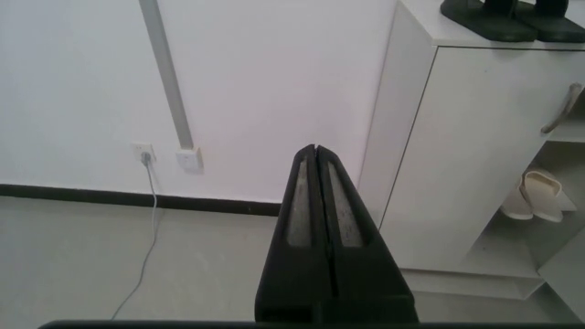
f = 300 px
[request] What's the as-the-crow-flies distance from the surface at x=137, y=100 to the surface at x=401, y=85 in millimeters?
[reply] 765 millimetres
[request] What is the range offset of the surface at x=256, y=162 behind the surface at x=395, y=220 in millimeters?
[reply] 287 millimetres
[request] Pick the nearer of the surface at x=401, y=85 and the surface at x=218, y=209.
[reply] The surface at x=401, y=85
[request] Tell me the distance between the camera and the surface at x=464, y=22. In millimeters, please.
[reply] 497 millimetres
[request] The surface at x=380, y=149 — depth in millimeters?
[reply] 774 millimetres
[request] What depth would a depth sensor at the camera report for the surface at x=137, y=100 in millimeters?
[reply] 916 millimetres
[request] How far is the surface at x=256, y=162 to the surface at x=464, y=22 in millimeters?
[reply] 717 millimetres
